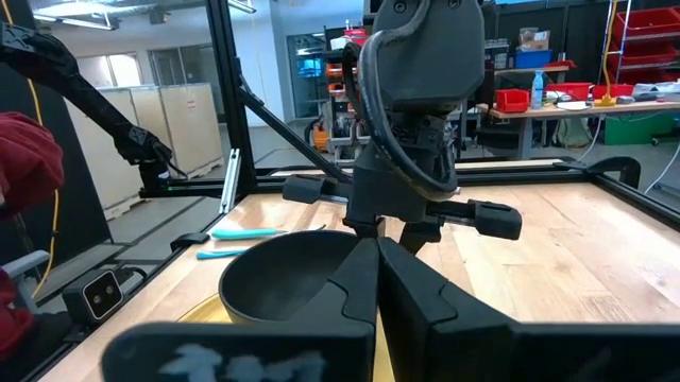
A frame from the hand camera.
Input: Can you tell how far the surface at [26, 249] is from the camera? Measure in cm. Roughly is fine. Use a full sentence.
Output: The distance between the lens and the surface at [26, 249] is 209 cm.
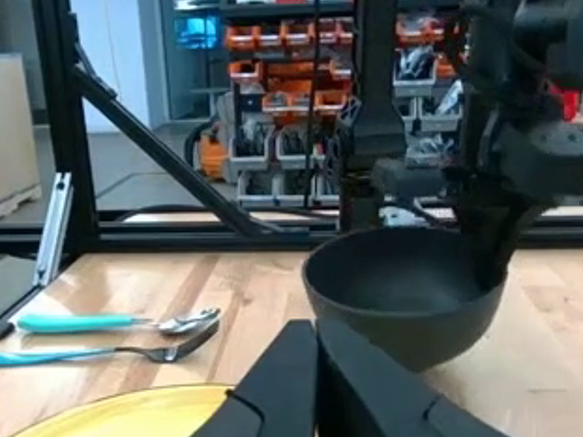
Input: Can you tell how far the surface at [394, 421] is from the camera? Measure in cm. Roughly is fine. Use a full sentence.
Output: The distance between the lens and the surface at [394, 421] is 7 cm.
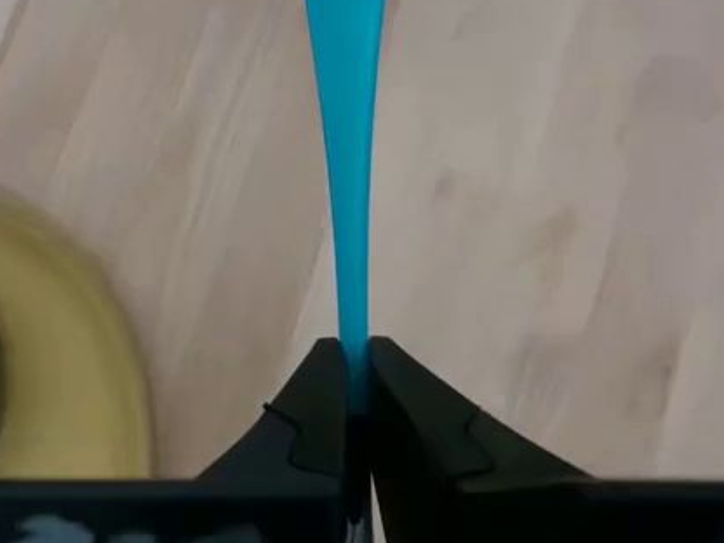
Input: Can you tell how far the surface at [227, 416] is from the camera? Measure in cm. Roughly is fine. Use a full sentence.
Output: The distance between the lens and the surface at [227, 416] is 27 cm.
